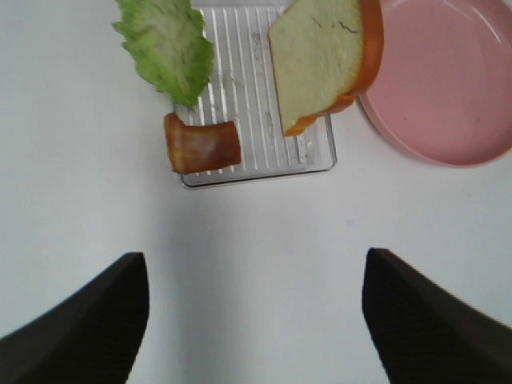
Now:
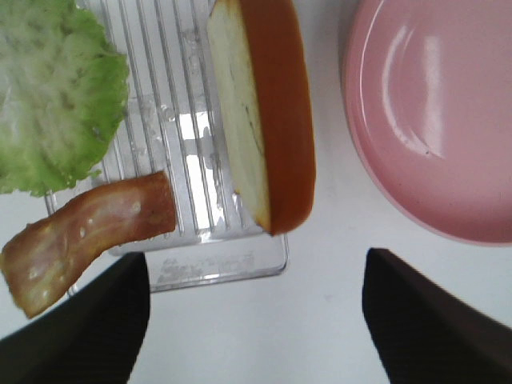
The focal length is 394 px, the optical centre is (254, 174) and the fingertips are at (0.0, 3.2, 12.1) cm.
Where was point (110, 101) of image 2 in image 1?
[203, 69]
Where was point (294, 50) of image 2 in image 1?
out of view
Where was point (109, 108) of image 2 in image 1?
[202, 73]
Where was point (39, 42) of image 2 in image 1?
[178, 17]
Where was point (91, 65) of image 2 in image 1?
[196, 42]
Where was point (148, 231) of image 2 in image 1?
[221, 163]
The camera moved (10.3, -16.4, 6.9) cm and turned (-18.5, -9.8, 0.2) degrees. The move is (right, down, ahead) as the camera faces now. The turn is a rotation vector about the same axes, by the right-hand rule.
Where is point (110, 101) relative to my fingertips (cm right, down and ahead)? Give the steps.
Match in image 1: (203, 69)
Lens distortion: small
Without the rotation = (203, 69) rotated by (18.5, 9.8, -0.2) degrees = (268, -85)
Shift in y = -85 − 101 = -186 px
Pixels from centre = -85 − 174 = -259 px
Depth = (focal length × move down − pixels from centre × move ahead) ÷ shift = (394 × (-16.4) − (-259) × 6.9) ÷ (-186) = (-6461.6 − (-1787.1)) ÷ (-186) = -4674.5 ÷ (-186) = 25.1 cm
Right of the camera = (x − centre x) × depth ÷ focal length = (110 − 254) × 25.1 ÷ 394 = -9.2 cm
Down from the camera = (y − centre y) × depth ÷ focal length = (101 − 174) × 25.1 ÷ 394 = -4.7 cm
Offset = (right, down, depth) − fingertips = (-9.2, -4.7, 25.1) − (0.0, 3.2, 12.1) = (-9.2, -7.9, 13.0) cm
Between the fingers? no
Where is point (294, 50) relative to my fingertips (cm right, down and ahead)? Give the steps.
Match in image 1: out of view, so can't triangulate
Depth ≈ 12.7 cm
Right of the camera = (x − centre x) × depth ÷ focal length = (294 − 254) × 12.7 ÷ 394 = 1.3 cm
Down from the camera = (y − centre y) × depth ÷ focal length = (50 − 174) × 12.7 ÷ 394 = -4.0 cm
Offset = (right, down, depth) − fingertips = (1.3, -4.0, 12.7) − (0.0, 3.2, 12.1) = (1.3, -7.2, 0.6) cm
Between the fingers? no
